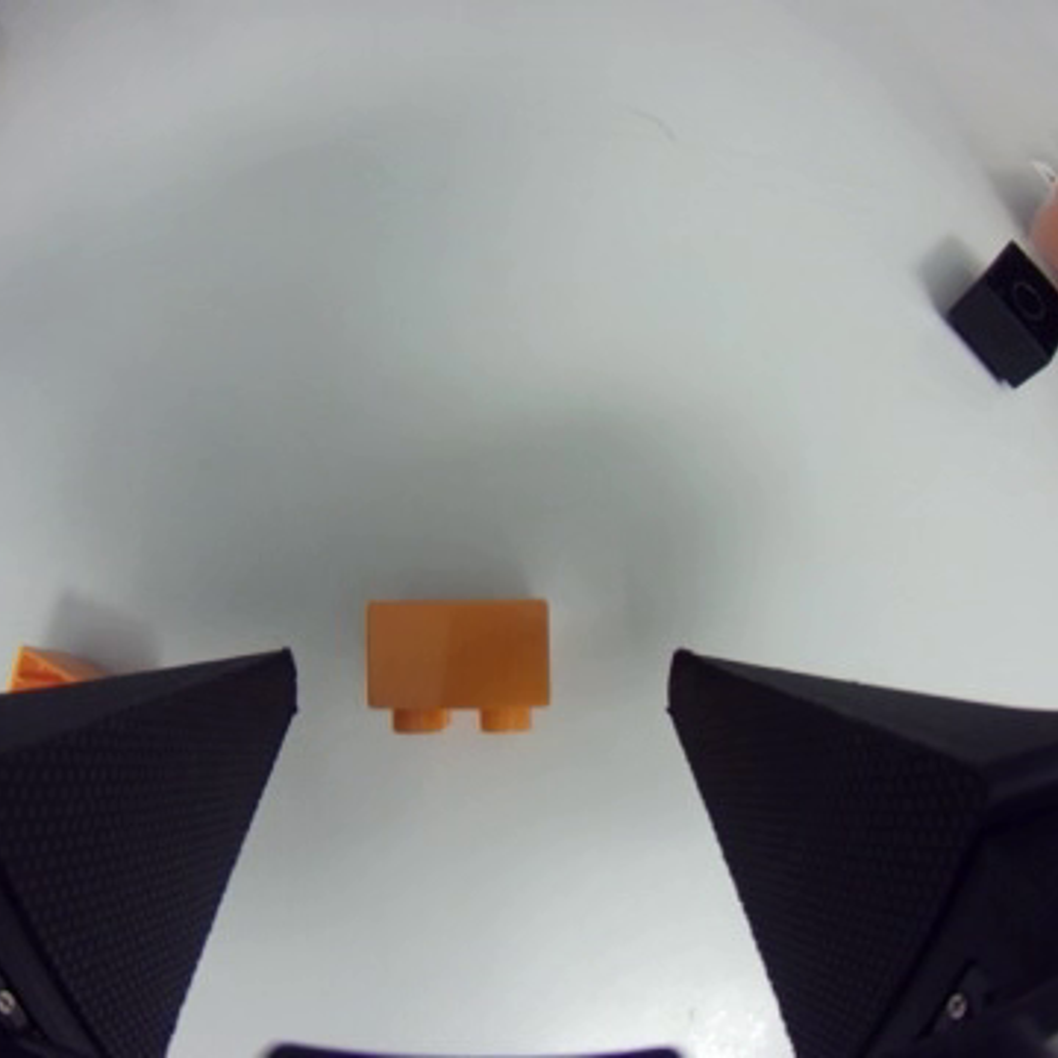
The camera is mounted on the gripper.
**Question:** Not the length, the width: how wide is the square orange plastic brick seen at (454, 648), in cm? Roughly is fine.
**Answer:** That'd be about 2cm.

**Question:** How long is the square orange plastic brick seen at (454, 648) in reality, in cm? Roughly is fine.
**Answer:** It measures roughly 3cm.

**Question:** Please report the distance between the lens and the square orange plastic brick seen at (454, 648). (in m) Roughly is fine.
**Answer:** Approximately 0.11m.

